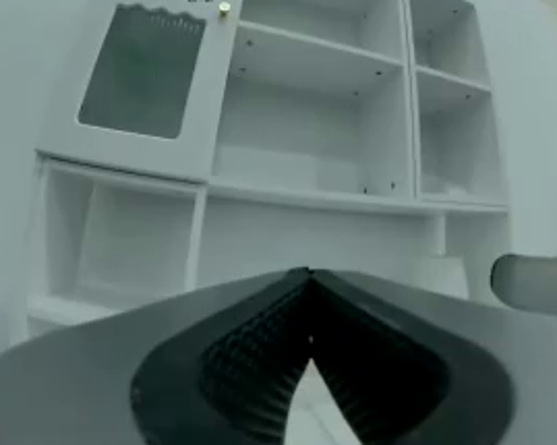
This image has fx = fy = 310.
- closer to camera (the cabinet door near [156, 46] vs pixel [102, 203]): The cabinet door near [156, 46].
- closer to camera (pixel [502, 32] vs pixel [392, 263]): Pixel [392, 263].
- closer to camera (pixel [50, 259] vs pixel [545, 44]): Pixel [50, 259].
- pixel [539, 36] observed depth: 107.9 centimetres.
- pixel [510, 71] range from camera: 99.8 centimetres.
